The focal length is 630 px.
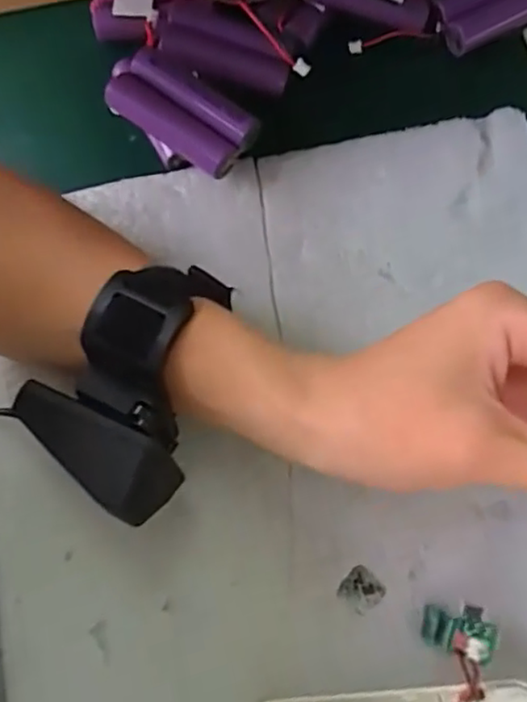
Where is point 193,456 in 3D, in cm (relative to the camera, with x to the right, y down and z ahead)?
(-3.0, 4.6, 27.8)

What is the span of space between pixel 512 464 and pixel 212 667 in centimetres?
15.2

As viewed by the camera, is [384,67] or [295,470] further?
[384,67]

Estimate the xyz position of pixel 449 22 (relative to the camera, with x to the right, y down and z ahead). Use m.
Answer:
(0.100, -0.176, 0.332)

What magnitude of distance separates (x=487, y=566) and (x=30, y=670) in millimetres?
187

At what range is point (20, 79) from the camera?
402 mm

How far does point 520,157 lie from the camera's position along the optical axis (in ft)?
1.013

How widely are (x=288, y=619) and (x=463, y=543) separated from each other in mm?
79

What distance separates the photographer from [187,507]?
275mm

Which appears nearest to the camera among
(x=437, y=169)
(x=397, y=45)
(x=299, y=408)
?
(x=299, y=408)

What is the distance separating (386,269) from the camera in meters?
0.298

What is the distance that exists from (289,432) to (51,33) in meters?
0.300

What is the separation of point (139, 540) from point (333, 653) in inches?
3.64

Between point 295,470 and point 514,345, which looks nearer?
point 514,345

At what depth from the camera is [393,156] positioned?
0.316 metres

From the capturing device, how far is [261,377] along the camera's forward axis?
224 mm

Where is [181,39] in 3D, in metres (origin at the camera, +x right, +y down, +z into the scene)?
(-0.041, -0.156, 0.321)

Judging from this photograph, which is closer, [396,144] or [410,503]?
[410,503]

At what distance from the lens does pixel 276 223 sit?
0.313m

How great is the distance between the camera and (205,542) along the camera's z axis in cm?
27.1

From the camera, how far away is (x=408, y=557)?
10.34 inches

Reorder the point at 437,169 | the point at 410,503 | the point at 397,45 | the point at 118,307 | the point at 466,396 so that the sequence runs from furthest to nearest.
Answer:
the point at 397,45, the point at 437,169, the point at 410,503, the point at 118,307, the point at 466,396

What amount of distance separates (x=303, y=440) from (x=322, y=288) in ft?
0.348
